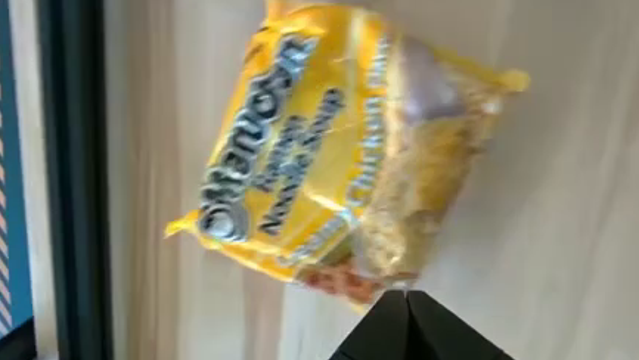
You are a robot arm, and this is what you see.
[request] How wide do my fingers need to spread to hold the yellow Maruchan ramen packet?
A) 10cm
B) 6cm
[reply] A)
